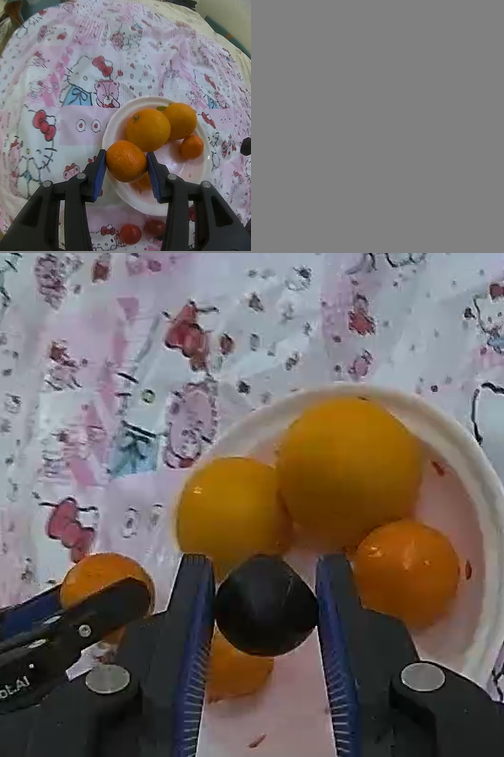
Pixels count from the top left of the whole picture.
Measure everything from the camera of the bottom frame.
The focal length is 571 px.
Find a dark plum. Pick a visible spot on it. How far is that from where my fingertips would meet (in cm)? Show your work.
Where the fingertips would meet: at (270, 586), depth ≈ 12.9 cm
Dark plum: at (267, 606), depth ≈ 11.2 cm
Ahead = object depth - fingertip depth = 11.2 - 12.9 = -1.7 cm
Right of the fingertips ≈ -0.1 cm
Down from the fingertips ≈ -0.1 cm
Total distance = sqrt(ahead^2 + right^2 + down^2) = sqrt((-1.7)^2 + (-0.1)^2 + (-0.1)^2) = 1.7 cm
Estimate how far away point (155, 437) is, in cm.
36.2
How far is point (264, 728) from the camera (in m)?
0.24
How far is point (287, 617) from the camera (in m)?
0.11
